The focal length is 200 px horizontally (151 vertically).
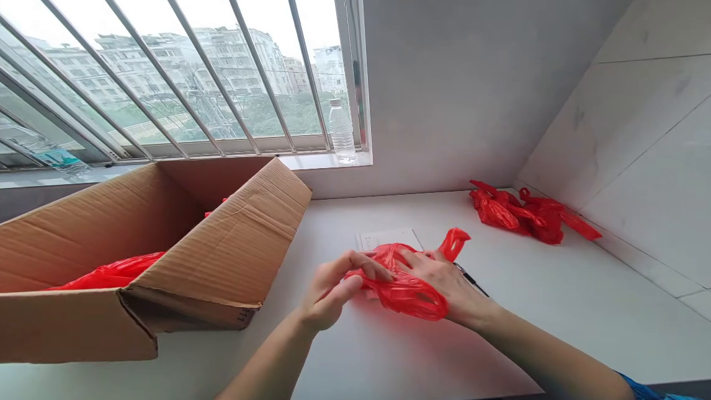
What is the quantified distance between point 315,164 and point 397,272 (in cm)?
64.5

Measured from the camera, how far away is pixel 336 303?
0.186m

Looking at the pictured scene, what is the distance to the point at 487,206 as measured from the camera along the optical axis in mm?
502

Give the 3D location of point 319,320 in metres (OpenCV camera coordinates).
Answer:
(-0.037, 0.163, 0.200)

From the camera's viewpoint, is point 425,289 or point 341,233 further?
point 341,233

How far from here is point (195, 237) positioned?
0.884ft

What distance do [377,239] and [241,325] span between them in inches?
13.46

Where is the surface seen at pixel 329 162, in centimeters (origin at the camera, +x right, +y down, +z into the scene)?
(-9.7, -19.0, 77.3)

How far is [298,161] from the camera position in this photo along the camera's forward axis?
78.3cm

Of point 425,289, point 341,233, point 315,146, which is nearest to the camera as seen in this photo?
point 425,289

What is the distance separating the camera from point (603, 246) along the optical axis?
434 mm

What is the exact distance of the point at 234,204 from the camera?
0.343m

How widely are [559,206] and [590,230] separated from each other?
12.0 centimetres

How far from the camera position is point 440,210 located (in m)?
0.606

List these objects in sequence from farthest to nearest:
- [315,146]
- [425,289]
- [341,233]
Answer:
1. [315,146]
2. [341,233]
3. [425,289]

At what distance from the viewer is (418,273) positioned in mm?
278

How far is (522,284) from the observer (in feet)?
1.577

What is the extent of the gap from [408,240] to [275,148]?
652 millimetres

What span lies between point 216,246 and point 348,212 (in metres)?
0.383

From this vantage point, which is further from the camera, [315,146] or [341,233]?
[315,146]

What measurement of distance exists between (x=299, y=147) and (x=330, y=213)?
417 mm

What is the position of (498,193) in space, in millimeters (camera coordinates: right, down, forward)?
(421, -26, 545)
